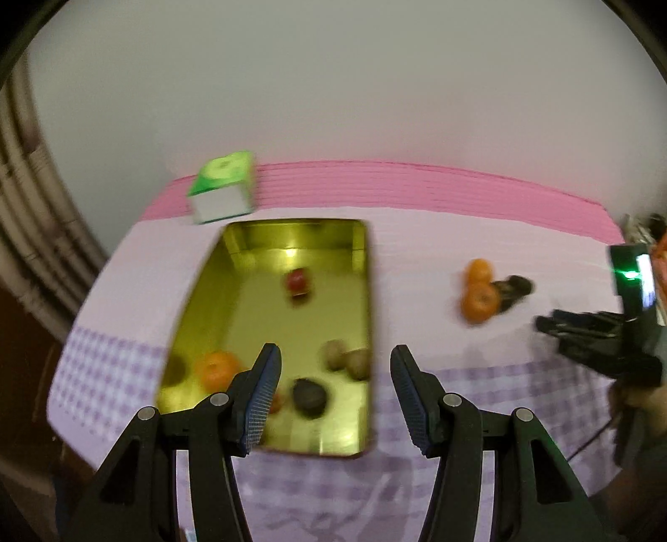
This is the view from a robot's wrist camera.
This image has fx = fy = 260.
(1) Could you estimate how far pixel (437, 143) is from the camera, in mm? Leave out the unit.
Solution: 437
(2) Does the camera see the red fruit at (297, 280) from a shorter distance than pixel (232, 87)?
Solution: Yep.
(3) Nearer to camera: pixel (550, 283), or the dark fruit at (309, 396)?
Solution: dark fruit at (309, 396)
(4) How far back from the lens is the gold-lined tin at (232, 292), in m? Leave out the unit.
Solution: 0.286
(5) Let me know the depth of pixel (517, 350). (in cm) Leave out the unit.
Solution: 21.9
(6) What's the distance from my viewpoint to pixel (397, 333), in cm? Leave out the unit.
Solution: 24.6
